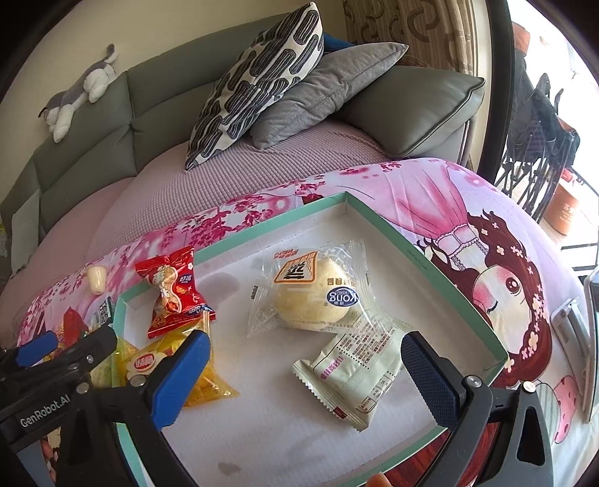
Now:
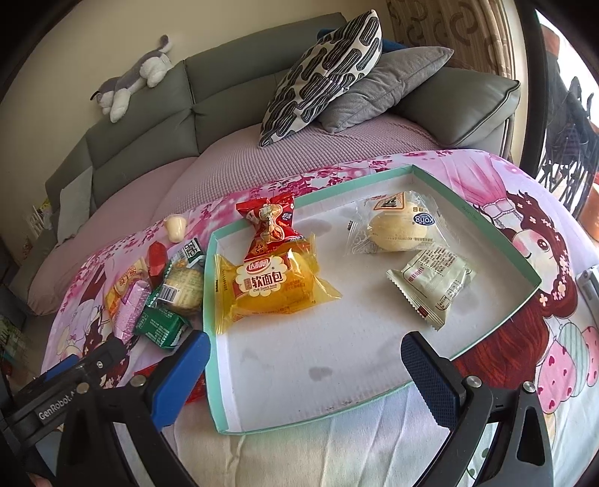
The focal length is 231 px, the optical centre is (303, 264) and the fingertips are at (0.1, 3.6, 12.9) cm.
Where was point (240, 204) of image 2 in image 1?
[139, 265]
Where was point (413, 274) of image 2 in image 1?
[327, 370]
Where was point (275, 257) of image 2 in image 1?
[159, 352]
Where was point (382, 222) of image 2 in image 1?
[285, 300]
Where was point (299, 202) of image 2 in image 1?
[202, 257]
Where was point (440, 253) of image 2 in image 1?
[369, 331]
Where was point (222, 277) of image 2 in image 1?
[116, 371]
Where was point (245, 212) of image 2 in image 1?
[143, 276]
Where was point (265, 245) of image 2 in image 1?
[163, 319]
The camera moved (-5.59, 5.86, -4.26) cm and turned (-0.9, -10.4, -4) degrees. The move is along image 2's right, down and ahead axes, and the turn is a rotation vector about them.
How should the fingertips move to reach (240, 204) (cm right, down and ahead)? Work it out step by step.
Match in image 1: (139, 265)
Lens distortion: large, but it has little effect on this depth
With the camera's turn undone = (139, 265) rotated by (0.9, 10.4, 4) degrees = (196, 253)
Parallax in y = 253 - 204 = 49 px
Pixels from centre = 253 - 264 = -11 px
Depth = (focal length · move down - pixels from centre · move ahead) / parallax = (231 · 5.86 - (-11) · (-4.26)) / 49 = (1353.66 - 46.86) / 49 = 1306.8 / 49 = 26.7 cm
Right of the camera ≈ -7.7 cm
Down from the camera ≈ -7.3 cm
From the fingertips = (right, down, depth) - fingertips = (-7.7, -7.3, 26.7) - (0.1, 3.6, 12.9) = (-7.8, -10.9, 13.8) cm
Would the fingertips close on that exact spot? no
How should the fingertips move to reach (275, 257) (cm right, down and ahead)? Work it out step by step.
Match in image 1: (159, 352)
Lens distortion: too large to triangulate
Depth by eye ≈ 18.8 cm
Right of the camera = (x - centre x) · depth / focal length = (275 - 303) · 18.8 / 231 = -2.3 cm
Down from the camera = (y - centre y) · depth / focal length = (257 - 264) · 18.8 / 231 = -0.6 cm
From the fingertips = (right, down, depth) - fingertips = (-2.3, -0.6, 18.8) - (0.1, 3.6, 12.9) = (-2.4, -4.2, 5.9) cm
Would the fingertips close on that exact spot? no
